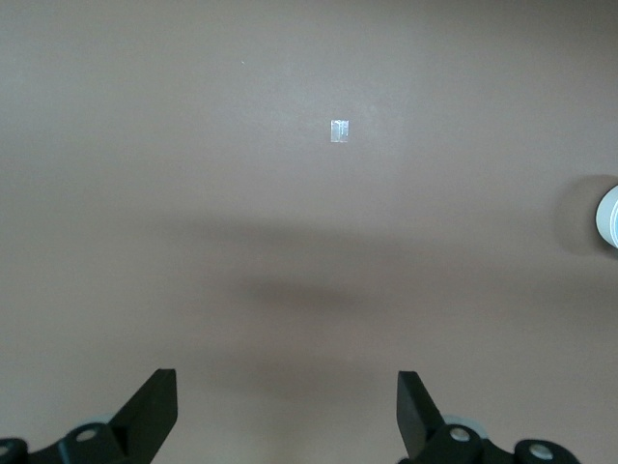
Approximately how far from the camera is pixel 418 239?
1.827ft

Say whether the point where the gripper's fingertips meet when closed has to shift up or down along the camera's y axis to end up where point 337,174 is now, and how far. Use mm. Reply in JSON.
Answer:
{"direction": "up", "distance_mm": 151}

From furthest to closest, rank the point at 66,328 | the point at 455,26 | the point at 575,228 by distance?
the point at 66,328
the point at 575,228
the point at 455,26

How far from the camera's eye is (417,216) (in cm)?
54.9

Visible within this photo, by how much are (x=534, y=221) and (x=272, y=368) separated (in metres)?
0.462

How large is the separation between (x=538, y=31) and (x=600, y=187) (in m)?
0.236

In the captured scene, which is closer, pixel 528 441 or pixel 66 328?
pixel 528 441

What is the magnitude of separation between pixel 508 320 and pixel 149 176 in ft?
1.930

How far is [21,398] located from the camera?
0.627 m

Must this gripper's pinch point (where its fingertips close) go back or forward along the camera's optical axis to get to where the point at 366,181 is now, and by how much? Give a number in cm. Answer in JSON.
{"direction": "forward", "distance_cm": 37.5}

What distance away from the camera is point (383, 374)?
1.987 feet

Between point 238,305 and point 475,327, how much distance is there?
37.4cm

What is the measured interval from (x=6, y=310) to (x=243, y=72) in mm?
529

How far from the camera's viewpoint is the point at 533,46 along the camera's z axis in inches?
19.55

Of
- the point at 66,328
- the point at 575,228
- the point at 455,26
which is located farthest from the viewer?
the point at 66,328

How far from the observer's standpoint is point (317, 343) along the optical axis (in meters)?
0.596

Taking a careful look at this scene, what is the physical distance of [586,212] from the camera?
21.45 inches

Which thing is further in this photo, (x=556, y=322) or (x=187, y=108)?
(x=556, y=322)

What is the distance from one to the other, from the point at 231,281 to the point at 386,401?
0.323 metres

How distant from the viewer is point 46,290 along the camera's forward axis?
584 millimetres

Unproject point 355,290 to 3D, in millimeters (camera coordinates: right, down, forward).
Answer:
(67, 83, 576)

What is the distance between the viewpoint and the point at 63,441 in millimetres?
102

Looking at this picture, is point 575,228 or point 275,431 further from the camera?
point 275,431

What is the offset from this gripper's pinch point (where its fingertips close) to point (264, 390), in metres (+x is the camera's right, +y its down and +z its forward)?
(-0.069, 0.192, 0.452)

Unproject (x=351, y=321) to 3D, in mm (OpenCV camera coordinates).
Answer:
(63, 133, 587)

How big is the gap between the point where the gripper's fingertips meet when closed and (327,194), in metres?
0.401

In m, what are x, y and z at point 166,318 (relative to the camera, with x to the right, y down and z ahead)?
(-0.231, 0.130, 0.591)
